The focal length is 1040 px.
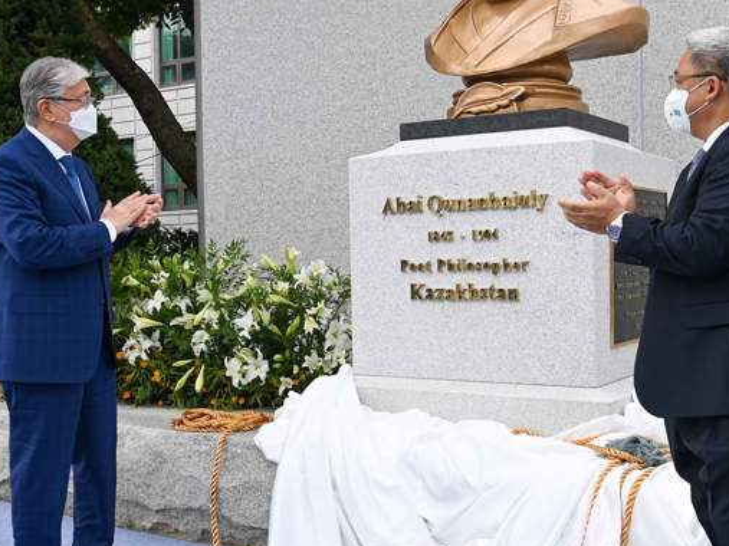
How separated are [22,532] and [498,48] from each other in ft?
9.72

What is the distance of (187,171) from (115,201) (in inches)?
105

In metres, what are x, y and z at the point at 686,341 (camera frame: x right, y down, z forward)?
(0.77, 0.16, 2.55)

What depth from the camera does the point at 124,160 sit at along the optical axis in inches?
272

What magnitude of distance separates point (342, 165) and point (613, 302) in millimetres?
3868

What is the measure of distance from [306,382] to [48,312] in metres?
2.05

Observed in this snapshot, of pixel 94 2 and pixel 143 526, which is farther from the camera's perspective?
pixel 94 2

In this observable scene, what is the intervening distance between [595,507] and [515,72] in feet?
7.10

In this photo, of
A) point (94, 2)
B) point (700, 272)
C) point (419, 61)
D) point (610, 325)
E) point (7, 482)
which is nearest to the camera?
point (700, 272)

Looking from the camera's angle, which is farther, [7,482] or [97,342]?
[7,482]

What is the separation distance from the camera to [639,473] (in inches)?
136

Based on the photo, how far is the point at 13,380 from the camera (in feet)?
10.9

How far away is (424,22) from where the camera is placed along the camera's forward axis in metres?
8.10

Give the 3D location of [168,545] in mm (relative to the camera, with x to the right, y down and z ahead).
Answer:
(-828, 1153, 4360)

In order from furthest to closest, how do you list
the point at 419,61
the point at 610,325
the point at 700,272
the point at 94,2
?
the point at 94,2 > the point at 419,61 > the point at 610,325 > the point at 700,272

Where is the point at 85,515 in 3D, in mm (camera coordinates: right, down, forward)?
(-1037, 901, 3810)

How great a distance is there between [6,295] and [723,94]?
2266mm

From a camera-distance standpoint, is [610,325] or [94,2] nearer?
[610,325]

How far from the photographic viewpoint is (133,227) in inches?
141

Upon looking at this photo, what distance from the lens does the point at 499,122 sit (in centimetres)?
456

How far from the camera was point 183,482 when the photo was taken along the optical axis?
4.41m

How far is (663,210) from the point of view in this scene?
4944 millimetres

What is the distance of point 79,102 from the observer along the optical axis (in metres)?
3.54
